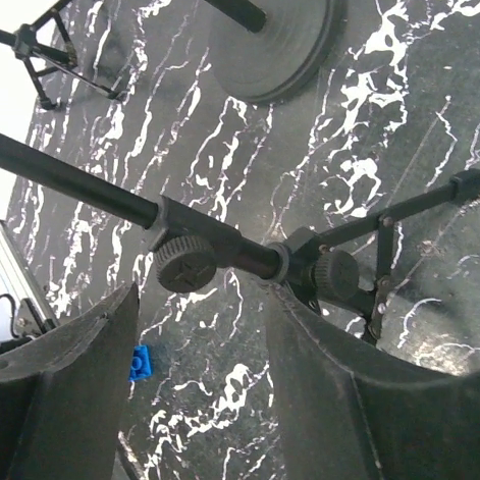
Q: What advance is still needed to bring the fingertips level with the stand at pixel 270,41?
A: about 22.6 centimetres
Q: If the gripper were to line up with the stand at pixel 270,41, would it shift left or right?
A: right
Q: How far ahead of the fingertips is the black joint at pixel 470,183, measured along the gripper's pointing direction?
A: about 8.1 centimetres
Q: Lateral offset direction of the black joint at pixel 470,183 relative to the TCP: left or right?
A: right
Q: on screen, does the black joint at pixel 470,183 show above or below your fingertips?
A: above
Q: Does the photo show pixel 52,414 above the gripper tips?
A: no
